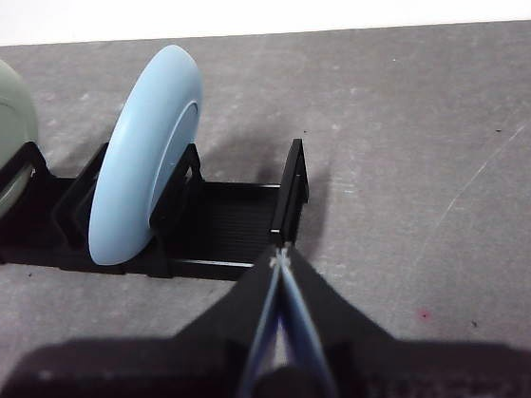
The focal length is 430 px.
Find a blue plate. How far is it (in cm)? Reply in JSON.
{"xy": [156, 126], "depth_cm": 30.1}
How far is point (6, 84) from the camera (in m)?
0.42
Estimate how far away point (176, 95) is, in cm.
32.1
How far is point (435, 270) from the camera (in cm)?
37.2
